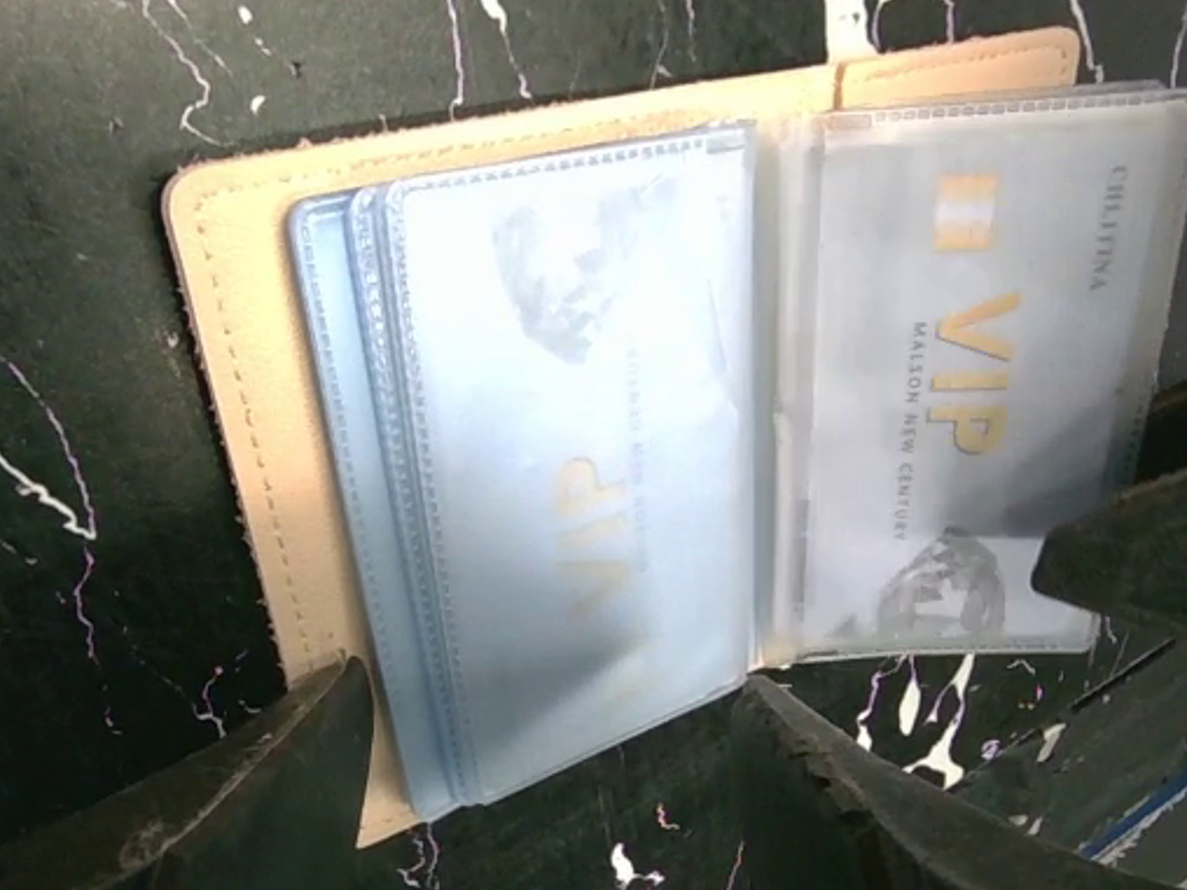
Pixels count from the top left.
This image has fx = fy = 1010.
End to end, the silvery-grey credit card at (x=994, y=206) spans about 89 mm.
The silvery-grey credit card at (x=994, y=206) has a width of 53 mm.
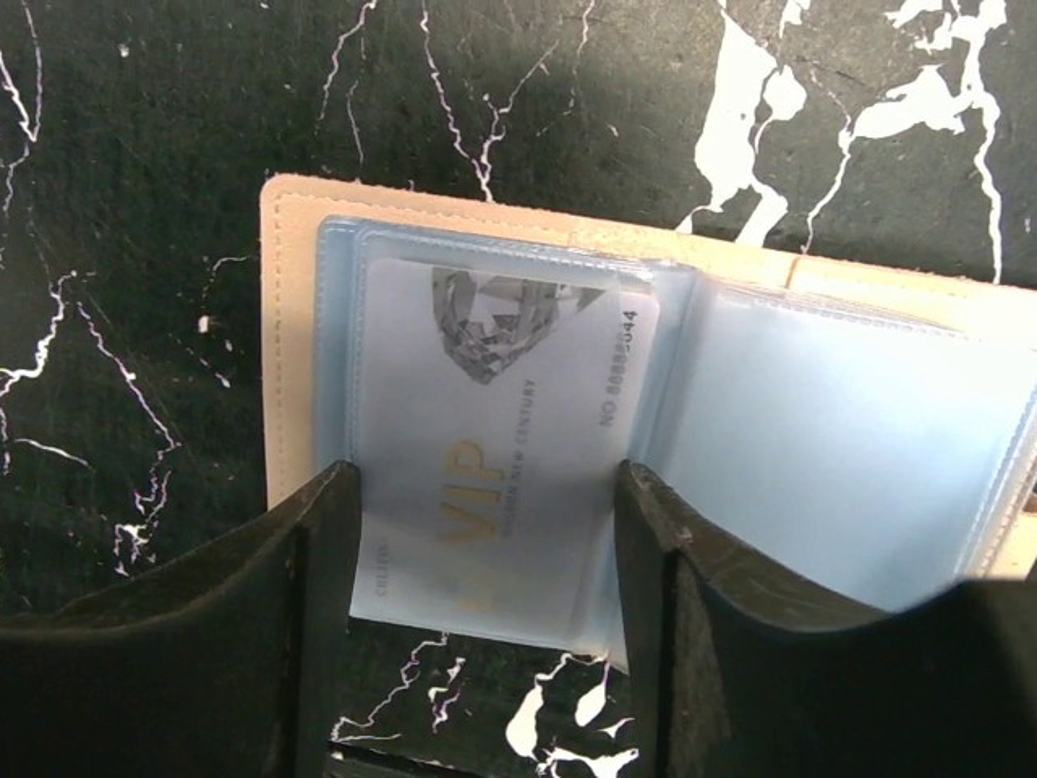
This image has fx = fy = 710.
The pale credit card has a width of 54 mm.
